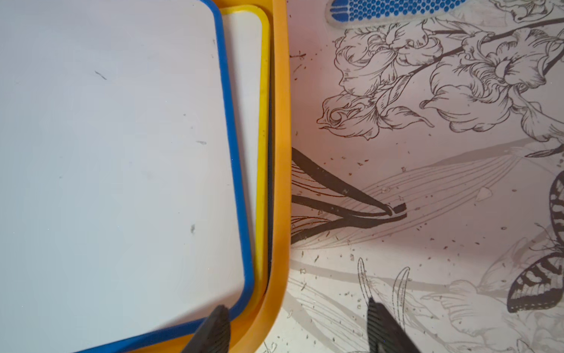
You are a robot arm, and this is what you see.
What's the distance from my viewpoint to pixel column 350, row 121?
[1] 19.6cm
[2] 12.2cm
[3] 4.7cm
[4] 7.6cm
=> 1
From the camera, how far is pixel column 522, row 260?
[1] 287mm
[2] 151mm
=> 2
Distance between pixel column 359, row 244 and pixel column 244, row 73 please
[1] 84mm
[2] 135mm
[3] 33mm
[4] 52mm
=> 2
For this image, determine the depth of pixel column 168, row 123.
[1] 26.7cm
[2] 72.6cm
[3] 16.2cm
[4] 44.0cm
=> 3
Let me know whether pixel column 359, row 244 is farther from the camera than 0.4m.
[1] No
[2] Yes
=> 1
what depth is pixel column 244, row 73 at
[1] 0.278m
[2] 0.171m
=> 2
